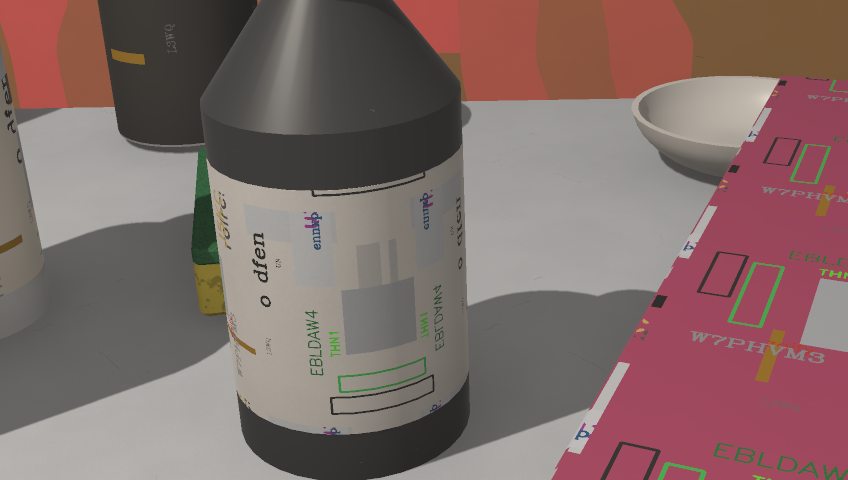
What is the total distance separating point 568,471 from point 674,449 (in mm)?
21

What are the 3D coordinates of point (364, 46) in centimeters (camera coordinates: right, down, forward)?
(-1.4, -4.6, 27.2)

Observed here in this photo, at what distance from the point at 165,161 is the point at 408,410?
27.2cm

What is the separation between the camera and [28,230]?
389 millimetres

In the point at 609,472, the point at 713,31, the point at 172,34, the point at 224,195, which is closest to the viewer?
the point at 609,472

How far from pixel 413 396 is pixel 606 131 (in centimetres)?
27.7

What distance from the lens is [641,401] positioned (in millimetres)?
232

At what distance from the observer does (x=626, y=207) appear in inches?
18.28

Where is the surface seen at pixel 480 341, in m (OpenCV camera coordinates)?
(0.018, 0.033, 0.371)

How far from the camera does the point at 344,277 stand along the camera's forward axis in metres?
0.281

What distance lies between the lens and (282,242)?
0.280 meters

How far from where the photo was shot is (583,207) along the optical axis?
1.529 ft

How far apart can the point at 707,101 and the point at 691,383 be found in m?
0.323

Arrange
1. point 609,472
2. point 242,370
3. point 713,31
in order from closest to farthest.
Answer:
point 609,472 < point 242,370 < point 713,31

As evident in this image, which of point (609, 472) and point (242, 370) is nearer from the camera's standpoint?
point (609, 472)

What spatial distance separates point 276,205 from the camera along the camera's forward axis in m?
0.276

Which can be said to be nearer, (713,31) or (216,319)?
(216,319)

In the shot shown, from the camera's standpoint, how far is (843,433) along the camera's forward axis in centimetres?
21.9

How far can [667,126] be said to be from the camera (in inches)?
20.55

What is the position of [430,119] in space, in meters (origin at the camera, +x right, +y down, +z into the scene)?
(0.002, -0.029, 0.277)

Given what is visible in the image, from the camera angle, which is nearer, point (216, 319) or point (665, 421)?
point (665, 421)

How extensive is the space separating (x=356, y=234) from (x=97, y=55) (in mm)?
626

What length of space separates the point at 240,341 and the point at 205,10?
255 millimetres
